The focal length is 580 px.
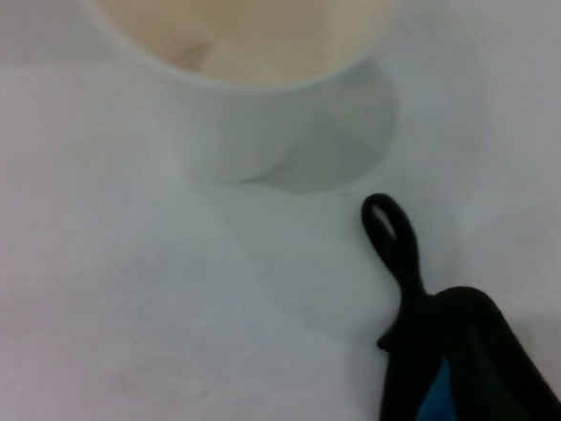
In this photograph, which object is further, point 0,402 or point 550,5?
point 550,5

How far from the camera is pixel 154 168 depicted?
193 mm

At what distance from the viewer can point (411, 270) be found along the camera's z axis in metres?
0.198

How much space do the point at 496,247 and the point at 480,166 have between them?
3.2 centimetres

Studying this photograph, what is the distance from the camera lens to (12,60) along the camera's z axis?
0.195 metres

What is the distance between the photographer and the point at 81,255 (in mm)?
181

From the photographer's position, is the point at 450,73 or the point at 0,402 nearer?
the point at 0,402

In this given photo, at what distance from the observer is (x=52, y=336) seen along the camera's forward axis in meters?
0.173

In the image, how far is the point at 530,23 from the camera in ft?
0.803

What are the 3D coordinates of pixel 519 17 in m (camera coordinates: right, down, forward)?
(0.101, -0.081, 0.244)

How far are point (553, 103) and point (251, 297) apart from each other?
0.148 m

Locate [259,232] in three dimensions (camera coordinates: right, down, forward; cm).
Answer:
(-0.7, 0.7, 19.4)

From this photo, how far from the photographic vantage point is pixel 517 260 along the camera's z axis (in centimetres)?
20.9

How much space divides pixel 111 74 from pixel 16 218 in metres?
0.057

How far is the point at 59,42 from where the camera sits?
20.0cm

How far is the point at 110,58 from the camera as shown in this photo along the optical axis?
0.202 meters

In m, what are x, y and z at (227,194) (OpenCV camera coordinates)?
(-0.018, -0.006, 0.196)

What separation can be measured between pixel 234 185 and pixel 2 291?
0.077m

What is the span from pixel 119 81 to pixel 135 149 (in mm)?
25
